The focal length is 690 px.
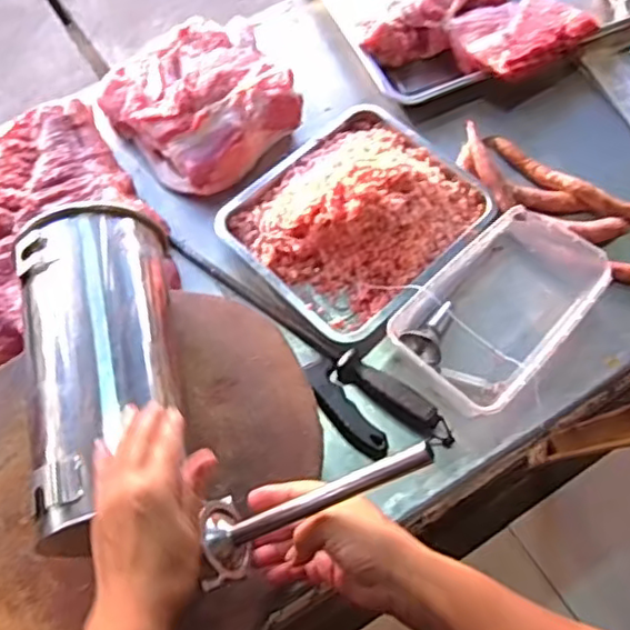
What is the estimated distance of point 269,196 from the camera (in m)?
0.92

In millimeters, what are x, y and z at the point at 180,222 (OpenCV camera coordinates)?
(-184, -125, 923)

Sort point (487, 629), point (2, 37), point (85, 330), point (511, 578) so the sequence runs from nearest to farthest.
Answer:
point (487, 629), point (85, 330), point (511, 578), point (2, 37)

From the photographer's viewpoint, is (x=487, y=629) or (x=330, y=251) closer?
(x=487, y=629)

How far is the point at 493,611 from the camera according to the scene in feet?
1.51

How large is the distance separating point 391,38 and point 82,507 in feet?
2.54

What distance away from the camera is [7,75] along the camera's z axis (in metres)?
2.02

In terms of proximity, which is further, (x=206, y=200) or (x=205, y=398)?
(x=206, y=200)

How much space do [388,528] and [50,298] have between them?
1.225 feet

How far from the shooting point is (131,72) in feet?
3.17

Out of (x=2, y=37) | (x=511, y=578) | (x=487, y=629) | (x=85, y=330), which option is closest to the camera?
(x=487, y=629)

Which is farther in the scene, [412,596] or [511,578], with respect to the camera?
[511,578]

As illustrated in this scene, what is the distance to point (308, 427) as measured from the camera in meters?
0.72

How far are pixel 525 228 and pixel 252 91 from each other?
39.6 cm

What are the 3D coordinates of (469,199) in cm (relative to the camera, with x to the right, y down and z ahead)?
(19.8, -15.2, 92.2)

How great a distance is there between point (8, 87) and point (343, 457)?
1749 mm

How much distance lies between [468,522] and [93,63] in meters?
1.60

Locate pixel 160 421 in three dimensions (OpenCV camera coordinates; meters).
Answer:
(-0.123, 0.083, 0.536)

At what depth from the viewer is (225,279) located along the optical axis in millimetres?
877

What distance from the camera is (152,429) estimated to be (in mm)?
528

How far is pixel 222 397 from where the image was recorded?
0.73 meters

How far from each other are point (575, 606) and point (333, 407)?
780 mm

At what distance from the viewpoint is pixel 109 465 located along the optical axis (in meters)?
0.52
